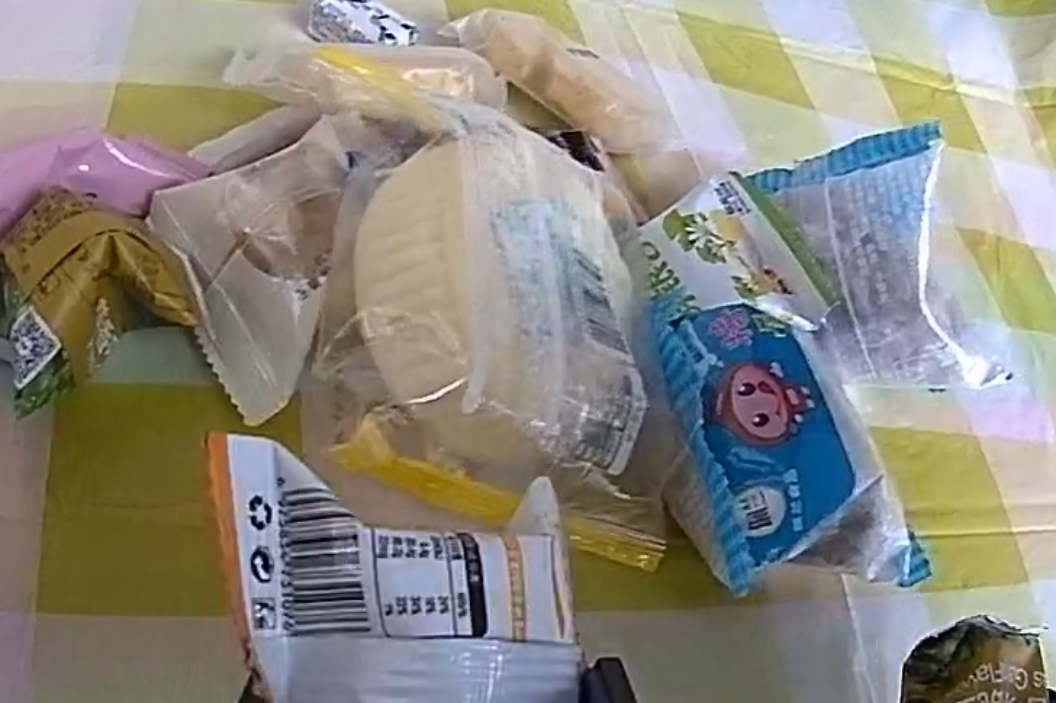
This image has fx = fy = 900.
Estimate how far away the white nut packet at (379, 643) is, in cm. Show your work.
Physical span ≈ 4.1 cm
Opposite edges: (251, 662), (573, 616)
Apparent span = √((573 − 251)² + (662 − 616)²) = 325 px
Distance = focal length × physical span ÷ apparent span = 900 × 4.1 ÷ 325 = 11.4 cm
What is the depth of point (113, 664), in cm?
16.2
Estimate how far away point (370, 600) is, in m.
0.11
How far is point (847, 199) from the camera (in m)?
0.22
